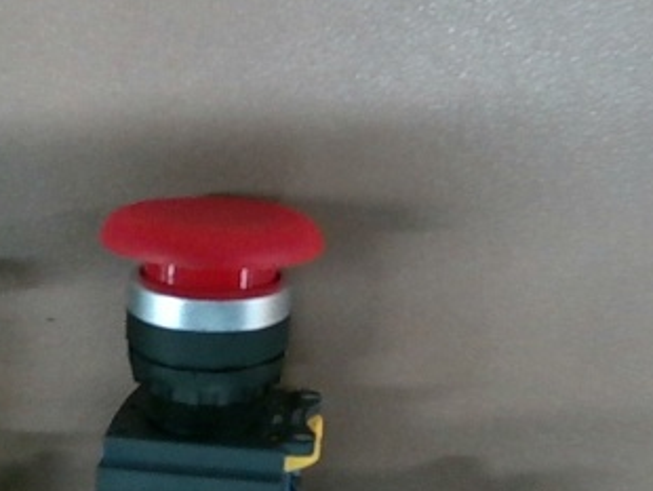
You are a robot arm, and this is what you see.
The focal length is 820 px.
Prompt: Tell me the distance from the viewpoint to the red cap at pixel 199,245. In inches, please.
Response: 5.6 inches

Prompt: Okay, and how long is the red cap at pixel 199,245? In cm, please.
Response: 3.8 centimetres

